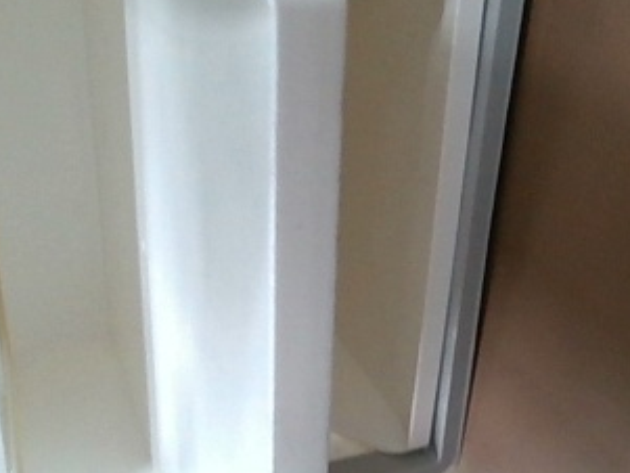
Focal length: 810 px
The distance from the camera to the point at [241, 197] comes out to 176 millimeters.
Comparing the point at [421, 160] with the point at [628, 164], the object at greater depth is the point at [421, 160].
Of the point at [306, 402] and the point at [566, 398], the one nearer the lens is the point at [306, 402].
